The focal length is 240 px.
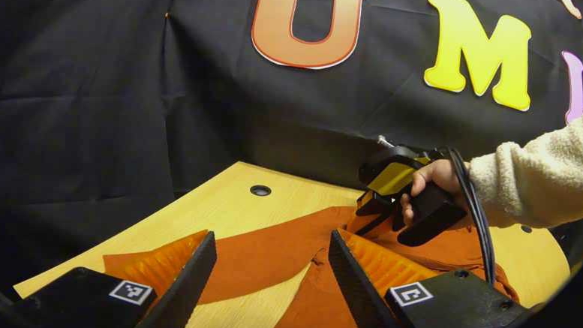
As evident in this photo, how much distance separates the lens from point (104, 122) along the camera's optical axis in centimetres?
49.0

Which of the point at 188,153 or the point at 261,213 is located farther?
the point at 188,153

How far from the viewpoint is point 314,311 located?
9.88 inches

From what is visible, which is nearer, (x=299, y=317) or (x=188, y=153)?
(x=299, y=317)

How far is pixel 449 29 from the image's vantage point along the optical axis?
1.278ft

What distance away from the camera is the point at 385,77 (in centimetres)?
48.8

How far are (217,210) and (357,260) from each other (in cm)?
38.5

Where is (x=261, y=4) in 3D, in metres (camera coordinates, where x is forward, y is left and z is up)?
(0.478, 0.072, 0.454)

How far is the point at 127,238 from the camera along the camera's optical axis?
0.303 metres

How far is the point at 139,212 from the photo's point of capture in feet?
2.152

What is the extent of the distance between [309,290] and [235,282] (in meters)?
0.101

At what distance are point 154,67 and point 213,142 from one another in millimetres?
303

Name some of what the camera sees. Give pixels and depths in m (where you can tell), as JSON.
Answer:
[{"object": "pale wooden table", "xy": [221, 204], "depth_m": 0.474}, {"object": "cream fleece sleeve", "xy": [551, 170]}]

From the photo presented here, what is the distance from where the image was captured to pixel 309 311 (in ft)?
0.819

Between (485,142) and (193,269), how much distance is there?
0.668 metres

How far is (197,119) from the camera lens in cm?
63.1

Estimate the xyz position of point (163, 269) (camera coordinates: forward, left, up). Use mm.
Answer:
(95, 61, -61)
